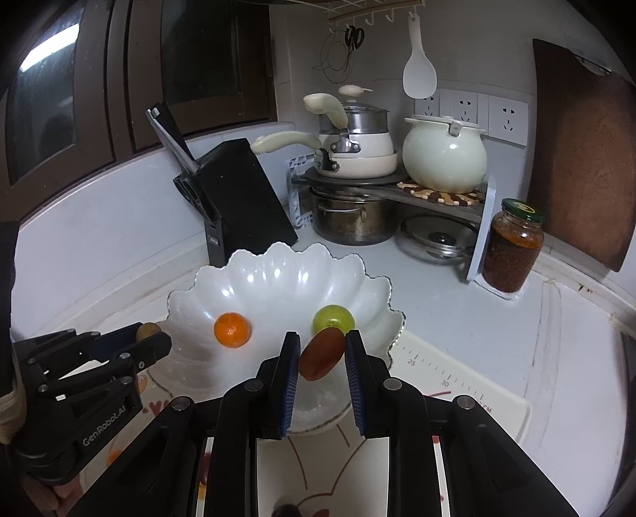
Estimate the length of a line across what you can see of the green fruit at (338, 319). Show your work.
Physical span ≈ 4.6 cm
Edge pixels: (312, 320), (354, 319)
Apparent span = sqrt((354 - 312)^2 + (320 - 319)^2) = 42 px
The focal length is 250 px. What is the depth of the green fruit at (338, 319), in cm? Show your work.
Distance from the camera = focal length * physical span / apparent span = 250 * 4.6 / 42 = 27.4 cm
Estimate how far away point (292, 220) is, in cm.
54.9
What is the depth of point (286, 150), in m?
0.468
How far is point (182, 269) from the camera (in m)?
0.444
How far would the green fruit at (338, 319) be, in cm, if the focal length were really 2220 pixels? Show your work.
Distance from the camera = focal length * physical span / apparent span = 2220 * 4.6 / 42 = 243.1 cm
